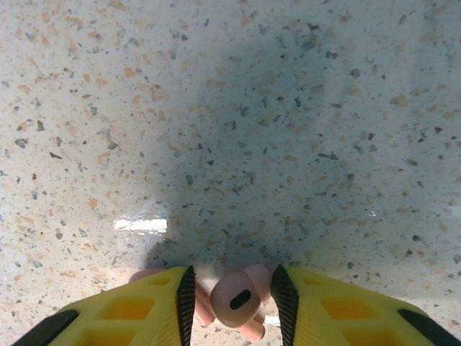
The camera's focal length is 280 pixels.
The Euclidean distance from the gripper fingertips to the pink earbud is 0.7 centimetres.
